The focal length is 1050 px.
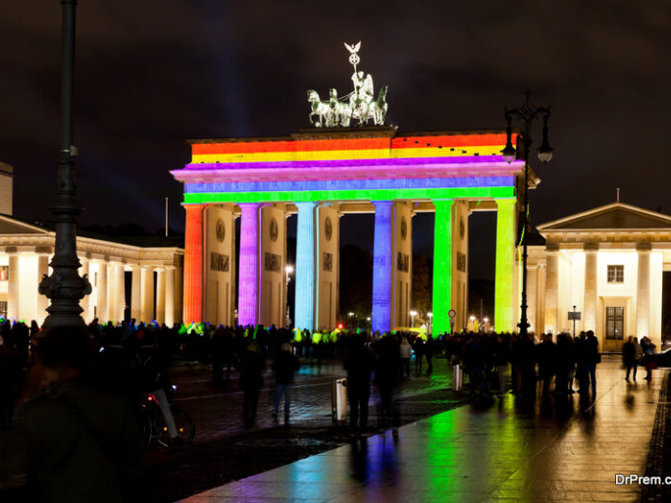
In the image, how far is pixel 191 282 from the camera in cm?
7447

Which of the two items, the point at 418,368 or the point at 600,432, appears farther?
the point at 418,368

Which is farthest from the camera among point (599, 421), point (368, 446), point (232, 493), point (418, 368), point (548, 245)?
point (548, 245)

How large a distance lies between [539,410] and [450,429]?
5.49 metres

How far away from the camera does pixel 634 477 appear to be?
12.8 m

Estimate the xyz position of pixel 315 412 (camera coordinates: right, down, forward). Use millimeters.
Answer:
(-455, 3639, 23671)

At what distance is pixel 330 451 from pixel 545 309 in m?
53.6

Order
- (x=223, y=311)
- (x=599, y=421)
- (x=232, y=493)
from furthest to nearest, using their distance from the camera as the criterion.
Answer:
1. (x=223, y=311)
2. (x=599, y=421)
3. (x=232, y=493)

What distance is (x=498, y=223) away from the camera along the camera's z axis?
69406 millimetres

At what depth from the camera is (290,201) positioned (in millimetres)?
73491

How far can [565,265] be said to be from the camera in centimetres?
7186

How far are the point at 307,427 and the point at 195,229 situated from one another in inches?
2193

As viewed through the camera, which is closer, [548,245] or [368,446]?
[368,446]

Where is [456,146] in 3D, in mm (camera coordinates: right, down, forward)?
(8075, -6997, 69773)

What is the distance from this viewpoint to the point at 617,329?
233 feet

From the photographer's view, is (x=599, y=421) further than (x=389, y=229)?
No

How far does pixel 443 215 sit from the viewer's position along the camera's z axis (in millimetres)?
70771

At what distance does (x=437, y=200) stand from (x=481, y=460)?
56.6 meters

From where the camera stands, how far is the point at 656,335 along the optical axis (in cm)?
6524

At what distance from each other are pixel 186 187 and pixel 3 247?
1440cm

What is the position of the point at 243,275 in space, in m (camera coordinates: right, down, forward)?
(-6.55, 1.68, 74.73)

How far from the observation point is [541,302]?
7867cm

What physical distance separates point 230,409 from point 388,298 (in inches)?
1888
